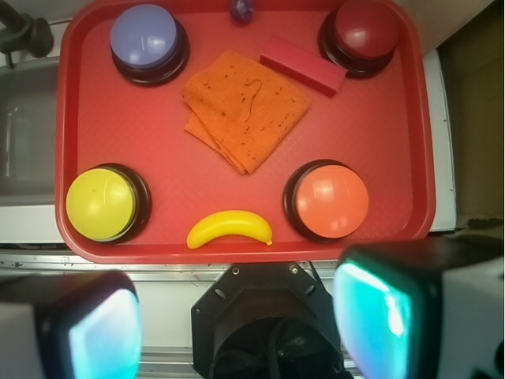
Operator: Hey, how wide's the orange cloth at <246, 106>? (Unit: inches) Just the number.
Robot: 4
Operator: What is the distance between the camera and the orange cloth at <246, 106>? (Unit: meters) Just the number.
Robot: 0.27
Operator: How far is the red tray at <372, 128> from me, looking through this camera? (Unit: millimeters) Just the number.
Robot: 286
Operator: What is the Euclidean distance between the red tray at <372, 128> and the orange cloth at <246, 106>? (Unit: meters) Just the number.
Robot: 0.14
